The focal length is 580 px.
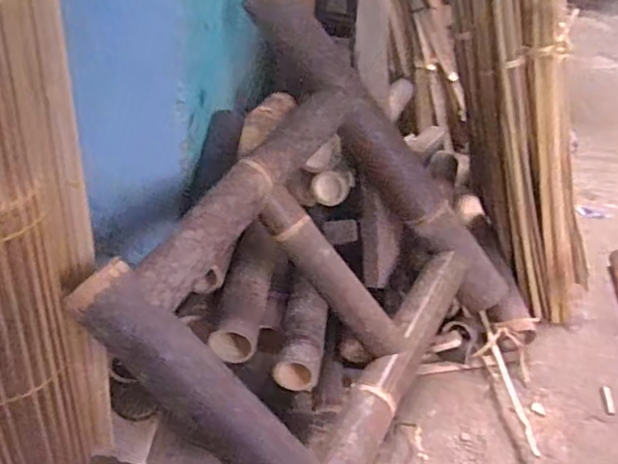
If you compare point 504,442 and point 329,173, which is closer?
point 504,442

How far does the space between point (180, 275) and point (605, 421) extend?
76.8 centimetres

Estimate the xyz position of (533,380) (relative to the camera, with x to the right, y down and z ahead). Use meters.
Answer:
(0.392, 0.262, 1.029)

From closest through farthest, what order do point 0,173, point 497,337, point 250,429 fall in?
point 0,173 < point 250,429 < point 497,337

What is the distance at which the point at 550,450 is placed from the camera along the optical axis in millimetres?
932

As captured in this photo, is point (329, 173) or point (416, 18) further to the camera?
point (416, 18)

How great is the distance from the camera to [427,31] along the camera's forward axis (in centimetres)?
143.9

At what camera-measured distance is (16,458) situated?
0.614 metres

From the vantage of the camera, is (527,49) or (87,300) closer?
(87,300)

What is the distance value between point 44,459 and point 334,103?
24.07 inches

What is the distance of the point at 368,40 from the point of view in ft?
3.680

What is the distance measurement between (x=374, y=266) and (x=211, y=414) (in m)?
0.444

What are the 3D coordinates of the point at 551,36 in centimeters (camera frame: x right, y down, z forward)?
(36.0, -29.0, 90.8)

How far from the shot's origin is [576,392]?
1.020m

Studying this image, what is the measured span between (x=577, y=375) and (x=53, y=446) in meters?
0.875

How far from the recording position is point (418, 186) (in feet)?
3.189

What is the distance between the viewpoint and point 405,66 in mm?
1463

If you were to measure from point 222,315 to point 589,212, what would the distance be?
3.499 feet

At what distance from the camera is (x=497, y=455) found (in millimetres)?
898

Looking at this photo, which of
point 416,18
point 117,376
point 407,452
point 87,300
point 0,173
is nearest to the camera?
point 0,173

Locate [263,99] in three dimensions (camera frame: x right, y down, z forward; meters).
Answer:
(-0.096, -0.272, 1.212)

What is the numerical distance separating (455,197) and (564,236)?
0.248m

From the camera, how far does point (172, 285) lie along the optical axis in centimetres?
62.8
